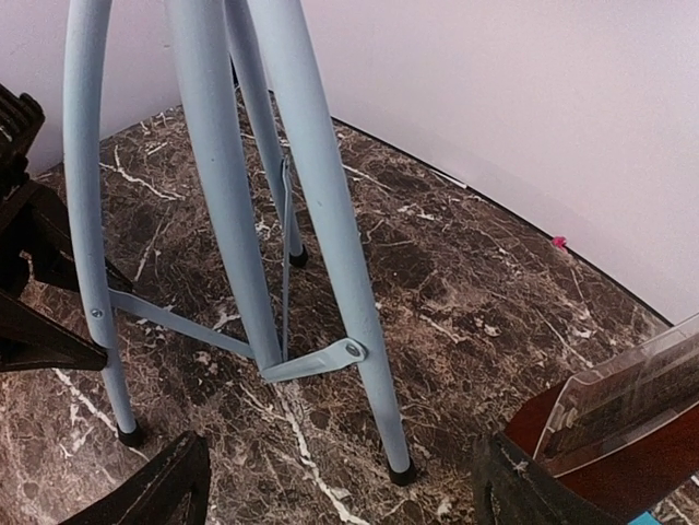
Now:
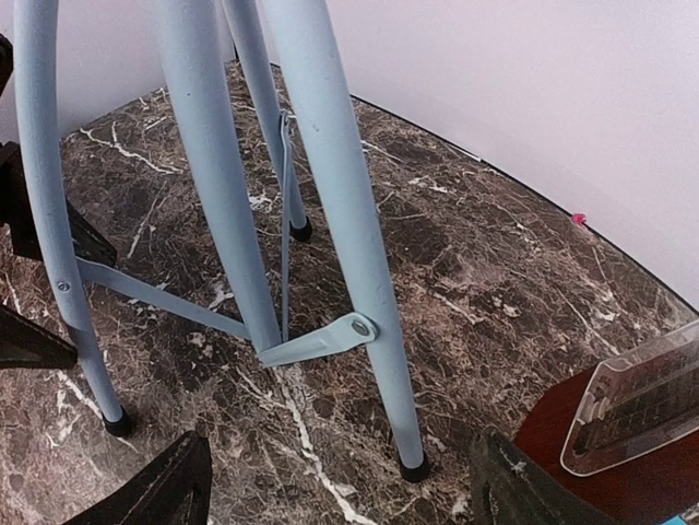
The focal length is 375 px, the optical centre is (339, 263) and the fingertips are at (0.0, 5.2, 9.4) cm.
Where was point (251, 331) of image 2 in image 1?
[255, 351]
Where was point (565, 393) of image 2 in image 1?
[538, 405]
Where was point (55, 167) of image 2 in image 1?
[96, 219]
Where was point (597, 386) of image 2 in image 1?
[567, 398]
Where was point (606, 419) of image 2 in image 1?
[574, 427]
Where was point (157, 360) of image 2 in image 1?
[166, 376]
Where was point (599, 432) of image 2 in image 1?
[567, 438]
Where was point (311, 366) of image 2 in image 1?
[308, 382]
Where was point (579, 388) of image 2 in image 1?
[551, 400]
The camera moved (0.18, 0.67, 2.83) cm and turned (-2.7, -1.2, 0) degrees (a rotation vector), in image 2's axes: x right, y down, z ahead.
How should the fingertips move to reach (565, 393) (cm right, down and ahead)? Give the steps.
Match in image 1: (538, 405)
Lens distortion: too large to triangulate
Estimated depth ≈ 20.7 cm
Right of the camera ≈ 15.0 cm
Down from the camera ≈ 8.6 cm
Offset = (right, down, depth) - fingertips = (15.0, 8.6, 20.7) - (0.0, 5.2, 9.4) = (15.0, 3.4, 11.3) cm
Would closing now pinch that exact spot? no
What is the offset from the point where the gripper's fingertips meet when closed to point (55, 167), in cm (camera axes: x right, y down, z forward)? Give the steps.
Match in image 1: (96, 219)
Lens distortion: too large to triangulate
Estimated depth ≈ 9.5 cm
Right of the camera ≈ -9.3 cm
Down from the camera ≈ -3.1 cm
Offset = (right, down, depth) - fingertips = (-9.3, -3.1, 9.5) - (0.0, 5.2, 9.4) = (-9.3, -8.3, 0.1) cm
Would closing now pinch that exact spot? no
